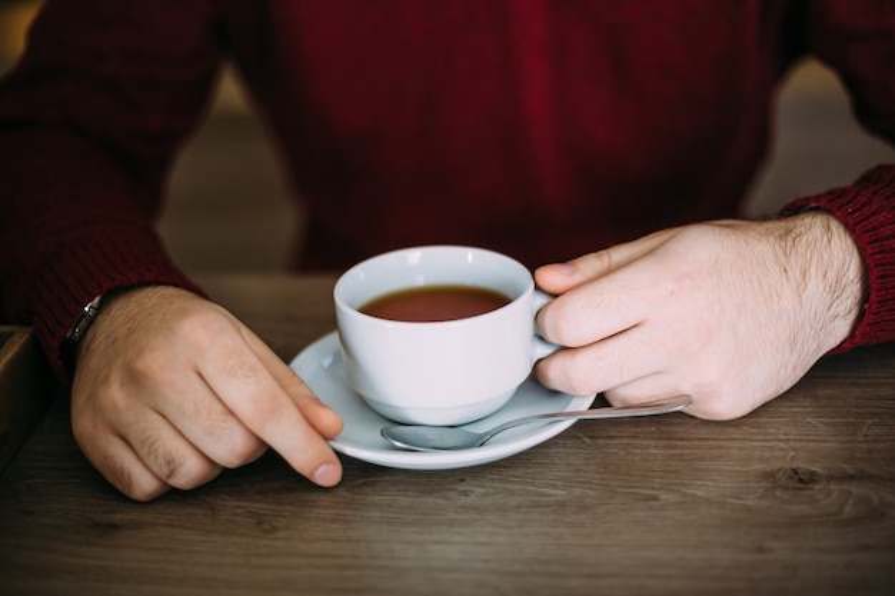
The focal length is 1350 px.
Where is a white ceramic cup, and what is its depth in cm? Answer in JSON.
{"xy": [438, 349], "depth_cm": 57.9}
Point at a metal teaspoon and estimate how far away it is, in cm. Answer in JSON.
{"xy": [478, 439], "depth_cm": 59.8}
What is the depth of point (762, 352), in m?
0.629
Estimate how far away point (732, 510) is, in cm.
56.4
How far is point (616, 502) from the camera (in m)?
0.574
